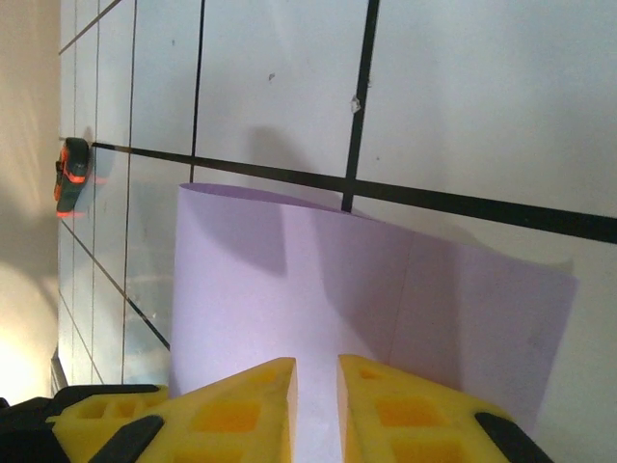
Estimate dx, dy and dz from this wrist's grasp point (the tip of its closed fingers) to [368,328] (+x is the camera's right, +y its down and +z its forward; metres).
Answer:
(0.013, -0.011, 0.002)

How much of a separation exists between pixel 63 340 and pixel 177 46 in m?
0.473

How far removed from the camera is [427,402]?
0.069m

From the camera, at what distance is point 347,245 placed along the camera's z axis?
98 millimetres

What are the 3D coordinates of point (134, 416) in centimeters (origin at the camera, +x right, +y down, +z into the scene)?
(-7.0, 7.3, 15.2)

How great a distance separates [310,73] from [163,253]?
0.136 m

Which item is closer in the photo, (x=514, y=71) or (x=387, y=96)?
(x=514, y=71)

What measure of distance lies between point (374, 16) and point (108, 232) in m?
0.273

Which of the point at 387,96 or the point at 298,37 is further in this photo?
the point at 298,37

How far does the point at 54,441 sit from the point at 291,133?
5.47 inches

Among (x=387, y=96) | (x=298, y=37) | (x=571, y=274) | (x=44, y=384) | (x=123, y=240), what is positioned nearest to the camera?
(x=571, y=274)

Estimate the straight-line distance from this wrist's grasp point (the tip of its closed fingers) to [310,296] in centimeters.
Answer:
2.2

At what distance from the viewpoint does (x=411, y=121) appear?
86mm

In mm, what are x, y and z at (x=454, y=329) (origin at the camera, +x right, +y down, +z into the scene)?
(31, 20, 79)

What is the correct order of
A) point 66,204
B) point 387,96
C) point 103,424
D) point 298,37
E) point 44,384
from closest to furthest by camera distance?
point 387,96 < point 298,37 < point 103,424 < point 66,204 < point 44,384

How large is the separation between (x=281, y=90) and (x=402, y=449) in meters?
0.105

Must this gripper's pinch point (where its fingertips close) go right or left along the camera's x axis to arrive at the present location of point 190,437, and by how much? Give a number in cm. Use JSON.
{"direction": "left", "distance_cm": 2.0}

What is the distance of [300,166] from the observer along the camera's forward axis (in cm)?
11.6

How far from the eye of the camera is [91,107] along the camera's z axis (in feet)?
1.092

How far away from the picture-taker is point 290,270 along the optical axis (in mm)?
111

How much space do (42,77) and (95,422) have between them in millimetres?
536

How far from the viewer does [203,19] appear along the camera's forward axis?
16.3 centimetres

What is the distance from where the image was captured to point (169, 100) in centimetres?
19.5

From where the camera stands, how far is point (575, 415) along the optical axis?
63 mm

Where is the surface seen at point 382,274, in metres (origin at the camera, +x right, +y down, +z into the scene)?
(0.018, 0.009, 0.092)

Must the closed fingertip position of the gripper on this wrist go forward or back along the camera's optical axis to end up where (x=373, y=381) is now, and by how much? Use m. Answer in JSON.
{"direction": "back", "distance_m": 0.018}

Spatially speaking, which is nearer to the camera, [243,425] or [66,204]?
[243,425]
